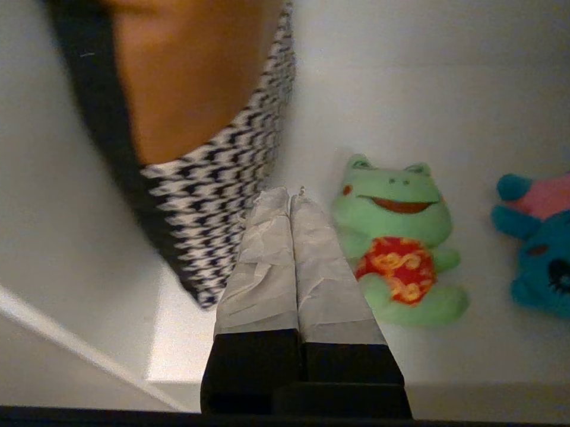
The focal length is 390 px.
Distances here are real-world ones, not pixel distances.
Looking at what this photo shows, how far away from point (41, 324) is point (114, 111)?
0.131 meters

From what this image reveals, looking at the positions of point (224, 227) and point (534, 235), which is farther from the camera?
point (534, 235)

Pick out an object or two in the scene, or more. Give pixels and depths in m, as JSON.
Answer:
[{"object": "houndstooth cushion", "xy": [218, 190], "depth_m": 0.286}, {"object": "green frog", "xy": [396, 244], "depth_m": 0.384}, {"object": "blue creature", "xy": [569, 249], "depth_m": 0.384}, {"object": "black strap", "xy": [93, 101], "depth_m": 0.208}, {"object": "white shelf", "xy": [491, 356], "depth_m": 0.390}]

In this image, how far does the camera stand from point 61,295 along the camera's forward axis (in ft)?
0.743

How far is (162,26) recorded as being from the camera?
0.173 meters

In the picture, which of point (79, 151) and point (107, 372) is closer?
point (79, 151)

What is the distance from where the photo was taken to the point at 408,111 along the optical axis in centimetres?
58.0

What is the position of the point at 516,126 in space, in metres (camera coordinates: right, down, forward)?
(0.318, -0.121, 0.564)

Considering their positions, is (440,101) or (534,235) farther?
(440,101)

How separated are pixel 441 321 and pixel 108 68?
13.57 inches

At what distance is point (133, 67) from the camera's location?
0.592 ft

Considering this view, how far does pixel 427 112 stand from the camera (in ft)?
1.897

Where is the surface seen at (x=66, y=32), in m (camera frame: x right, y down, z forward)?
(-0.109, -0.090, 0.182)

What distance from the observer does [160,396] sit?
0.369 meters

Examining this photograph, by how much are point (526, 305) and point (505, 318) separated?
0.024 metres

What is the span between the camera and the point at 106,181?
10.56 inches

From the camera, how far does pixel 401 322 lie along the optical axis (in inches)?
15.08

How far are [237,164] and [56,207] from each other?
12.6 cm
